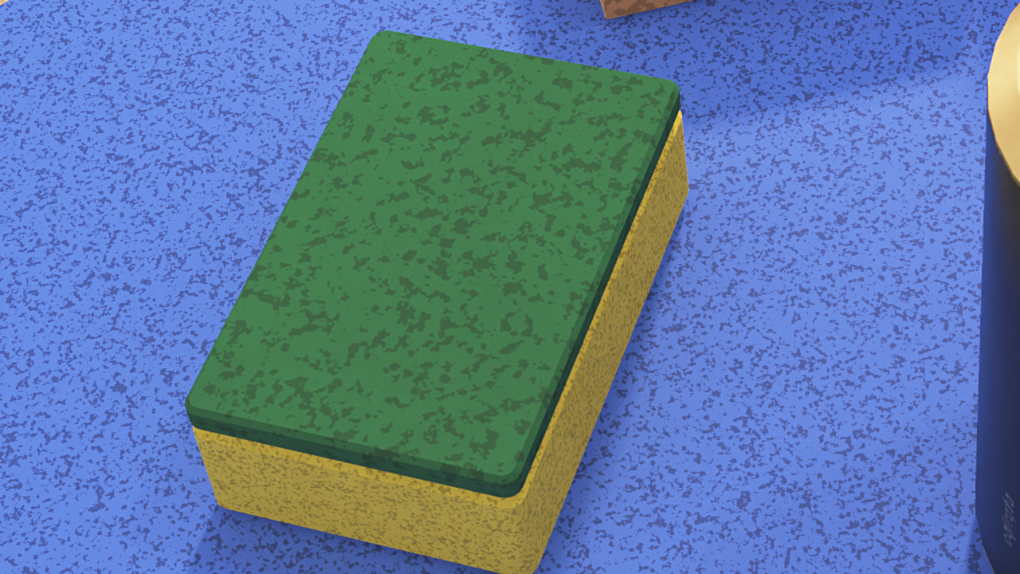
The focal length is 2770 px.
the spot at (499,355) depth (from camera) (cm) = 47
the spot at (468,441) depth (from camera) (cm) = 46
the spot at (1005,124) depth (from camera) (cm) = 39
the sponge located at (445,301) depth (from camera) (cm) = 48
